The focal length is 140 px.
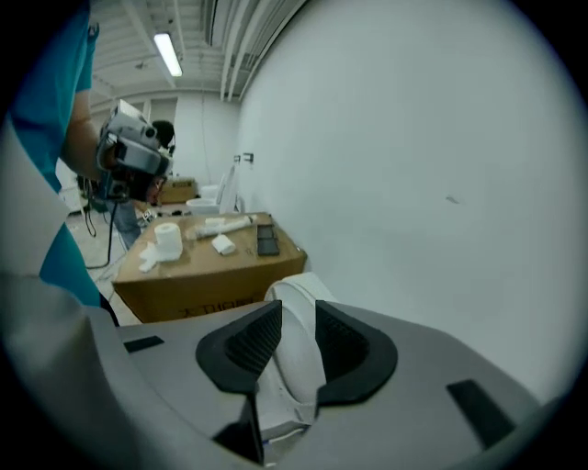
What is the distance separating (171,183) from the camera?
7.427ft

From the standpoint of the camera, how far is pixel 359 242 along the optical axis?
38.3cm

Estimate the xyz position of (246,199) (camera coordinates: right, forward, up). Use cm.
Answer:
(-62.6, 166.1, 42.5)

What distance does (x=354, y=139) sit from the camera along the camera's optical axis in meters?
0.355

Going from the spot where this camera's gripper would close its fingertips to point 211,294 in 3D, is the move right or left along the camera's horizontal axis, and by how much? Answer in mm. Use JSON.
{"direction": "left", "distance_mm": 334}

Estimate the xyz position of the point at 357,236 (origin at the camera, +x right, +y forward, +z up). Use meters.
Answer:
(0.182, 0.388, -0.009)

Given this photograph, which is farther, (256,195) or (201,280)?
(256,195)

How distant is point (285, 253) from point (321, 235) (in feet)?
0.622

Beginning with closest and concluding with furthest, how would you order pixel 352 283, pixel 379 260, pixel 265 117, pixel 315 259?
pixel 379 260 < pixel 352 283 < pixel 315 259 < pixel 265 117

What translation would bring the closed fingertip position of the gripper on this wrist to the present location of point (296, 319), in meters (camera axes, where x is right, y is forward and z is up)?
(0.007, 0.162, -0.134)

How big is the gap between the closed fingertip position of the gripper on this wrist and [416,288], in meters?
0.319

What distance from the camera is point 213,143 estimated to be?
8.331ft

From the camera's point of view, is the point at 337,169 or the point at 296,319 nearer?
the point at 296,319

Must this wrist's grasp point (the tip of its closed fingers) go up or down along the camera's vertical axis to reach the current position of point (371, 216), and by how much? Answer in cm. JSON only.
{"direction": "up", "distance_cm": 9.9}

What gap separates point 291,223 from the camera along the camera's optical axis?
2.399 feet

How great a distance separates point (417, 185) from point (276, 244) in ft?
1.914

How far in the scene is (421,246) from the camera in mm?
236

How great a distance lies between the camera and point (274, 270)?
22.58 inches

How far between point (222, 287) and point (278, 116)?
1.101 meters

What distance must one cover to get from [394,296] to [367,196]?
274mm

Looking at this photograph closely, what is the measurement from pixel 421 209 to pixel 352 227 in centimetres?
19.9

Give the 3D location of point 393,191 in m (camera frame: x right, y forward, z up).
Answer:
(0.234, 0.284, 0.101)

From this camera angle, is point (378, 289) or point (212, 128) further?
point (212, 128)

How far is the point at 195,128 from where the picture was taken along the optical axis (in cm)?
221.5

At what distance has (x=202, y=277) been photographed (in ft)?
1.408

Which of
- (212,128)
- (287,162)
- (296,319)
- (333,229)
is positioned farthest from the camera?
(212,128)

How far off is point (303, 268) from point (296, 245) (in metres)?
0.121
